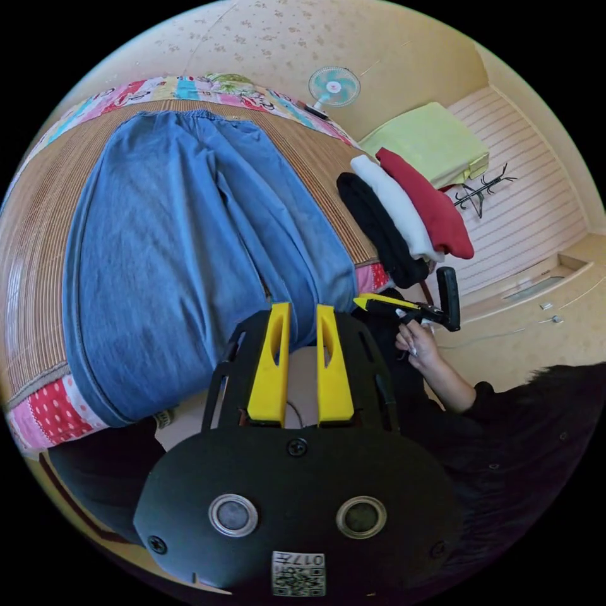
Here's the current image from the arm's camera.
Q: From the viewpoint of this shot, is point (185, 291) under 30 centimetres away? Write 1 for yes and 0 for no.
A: 1
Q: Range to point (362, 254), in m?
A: 0.376 metres
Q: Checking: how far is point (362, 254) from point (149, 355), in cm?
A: 40.5 centimetres
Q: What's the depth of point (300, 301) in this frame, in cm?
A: 25.1 centimetres
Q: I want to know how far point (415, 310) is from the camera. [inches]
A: 11.6 inches
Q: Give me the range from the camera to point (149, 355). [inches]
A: 5.0 inches
